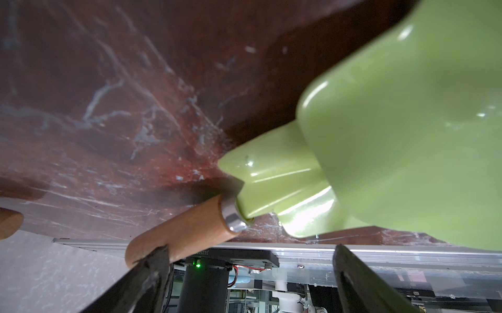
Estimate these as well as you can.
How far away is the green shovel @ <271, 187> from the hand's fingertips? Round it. roughly 4 cm
